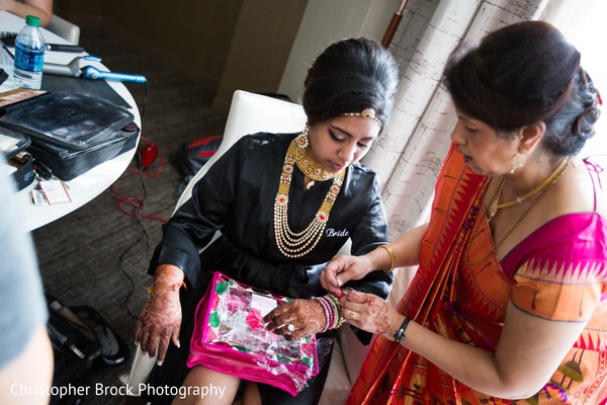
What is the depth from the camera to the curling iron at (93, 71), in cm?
170.1
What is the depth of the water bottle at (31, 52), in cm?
147.1
